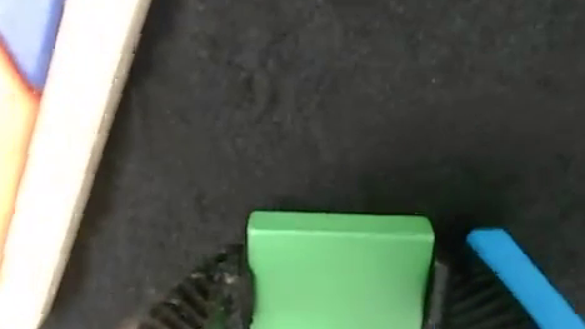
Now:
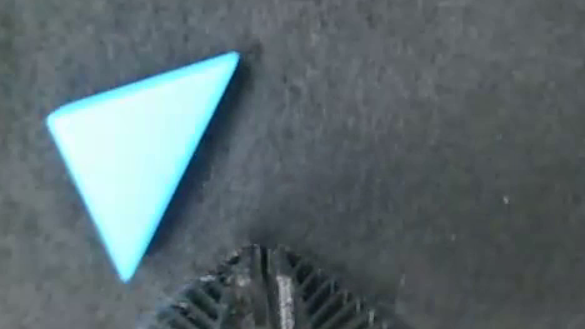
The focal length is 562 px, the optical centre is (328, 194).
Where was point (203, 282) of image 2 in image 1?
on the gripper
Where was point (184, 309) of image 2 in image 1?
on the gripper
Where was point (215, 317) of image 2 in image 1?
on the gripper
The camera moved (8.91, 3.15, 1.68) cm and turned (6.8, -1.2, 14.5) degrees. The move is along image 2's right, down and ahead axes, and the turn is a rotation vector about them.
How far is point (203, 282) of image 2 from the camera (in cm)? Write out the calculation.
Match in image 1: it moves with the camera, so can't triangulate
Estimated depth ≈ 11.5 cm
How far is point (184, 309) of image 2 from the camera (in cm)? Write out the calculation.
Match in image 1: it moves with the camera, so can't triangulate
Estimated depth ≈ 10.6 cm
